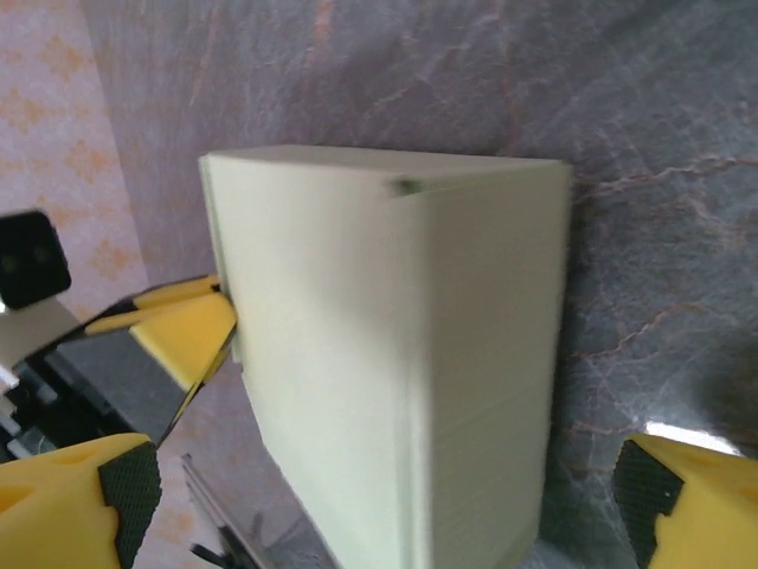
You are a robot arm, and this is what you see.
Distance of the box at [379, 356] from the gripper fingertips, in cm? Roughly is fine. 2
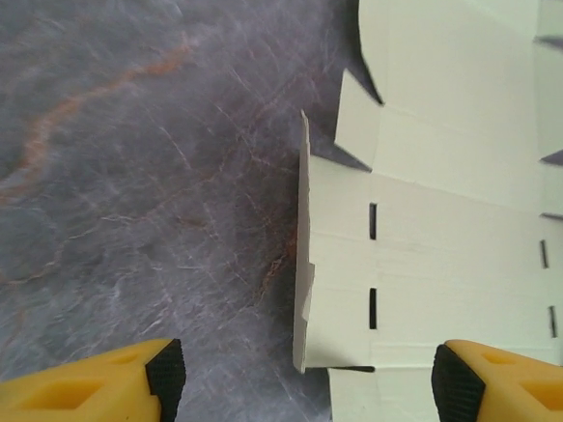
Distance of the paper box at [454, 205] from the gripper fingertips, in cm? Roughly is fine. 17
